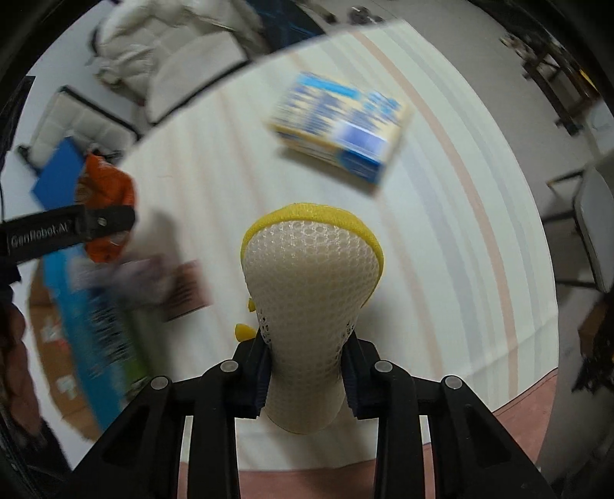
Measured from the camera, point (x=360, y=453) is 17.5 centimetres away.
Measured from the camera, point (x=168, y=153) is 21.1 centimetres away.
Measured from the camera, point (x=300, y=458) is 18.7 centimetres away.
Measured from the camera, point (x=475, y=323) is 15.6 centimetres away.
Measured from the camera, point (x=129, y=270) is 17.7 centimetres away.
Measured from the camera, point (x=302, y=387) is 8.9 centimetres away.
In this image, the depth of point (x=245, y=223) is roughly 19.3 centimetres.
